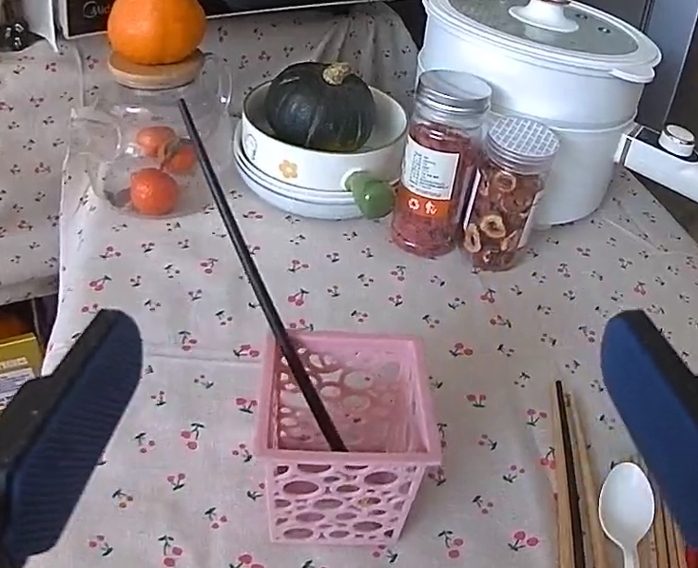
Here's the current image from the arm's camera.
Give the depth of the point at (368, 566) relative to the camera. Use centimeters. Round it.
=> 29 centimeters, roughly.
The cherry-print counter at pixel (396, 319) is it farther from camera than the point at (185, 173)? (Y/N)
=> N.
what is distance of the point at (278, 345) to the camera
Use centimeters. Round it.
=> It's roughly 28 centimeters from the lens.
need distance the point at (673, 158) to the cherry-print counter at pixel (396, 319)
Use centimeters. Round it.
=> Roughly 28 centimeters in a straight line.
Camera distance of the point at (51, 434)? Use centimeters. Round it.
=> I'd estimate 8 centimeters.
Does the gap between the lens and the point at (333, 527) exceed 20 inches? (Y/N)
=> N.
